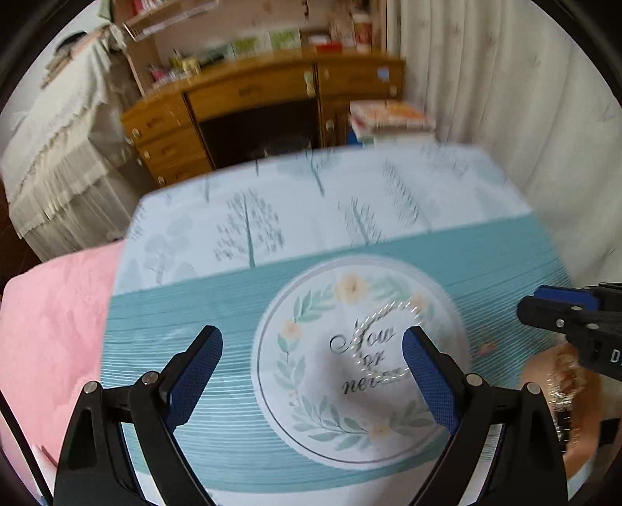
what's the gap in depth from the round white floral disc @ <311, 389> to the spot at <284, 111>
Report lengths in centimetres. Just the number. 61.1
please estimate depth for the wooden desk @ <264, 97>
Report lengths in centimetres. Just the number. 72.7
Could you work out the distance between the wooden desk @ <264, 97> and the round white floral disc @ <311, 389>, in centimetres? Just the number. 92.3
Guess how far the spot at <334, 452> is from the lens. Report lengths in centimetres. Just the number. 15.2
distance from camera to the spot at <150, 208>, in centimetres? Just the number. 33.3
Camera-to-spot at <342, 113> range, in centimetres? Just the number. 80.5
